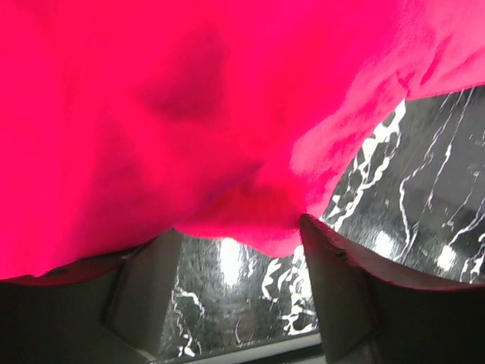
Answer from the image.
what depth is the cloth @ (208, 117) at About 11.6 centimeters
Is the robot's tool lined up with the cloth @ (208, 117), allowing 3 centimeters of error? Reply YES or NO. NO
